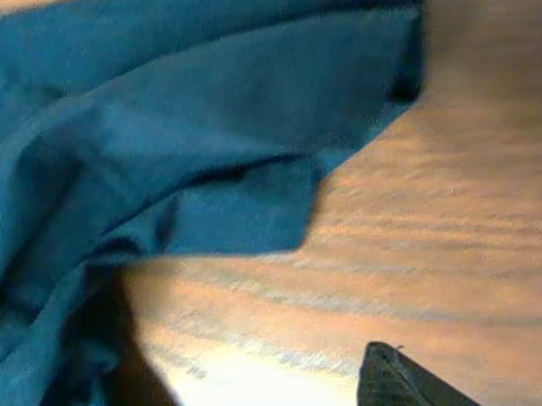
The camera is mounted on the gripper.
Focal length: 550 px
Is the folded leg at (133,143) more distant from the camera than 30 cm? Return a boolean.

False

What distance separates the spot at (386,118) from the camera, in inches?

The distance from the camera to the spot at (386,118) is 9.4 in.

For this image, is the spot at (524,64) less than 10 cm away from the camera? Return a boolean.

False

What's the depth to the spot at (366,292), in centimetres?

Measured from the camera, the spot at (366,292) is 23.9 cm away.

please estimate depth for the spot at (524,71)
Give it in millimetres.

The spot at (524,71) appears at a camera distance of 233 mm.

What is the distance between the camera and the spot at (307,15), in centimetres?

Looking through the camera, the spot at (307,15) is about 25.3 cm away.

